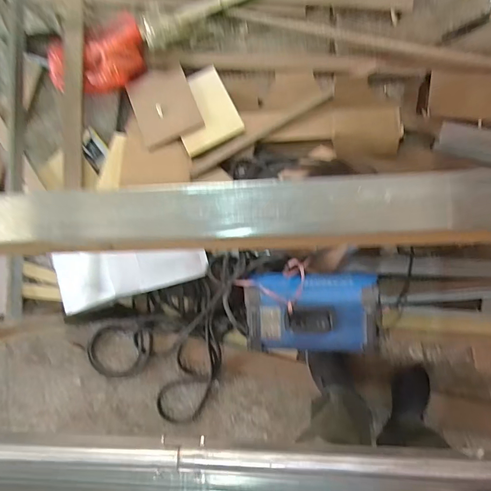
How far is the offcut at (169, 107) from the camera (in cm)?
123.6
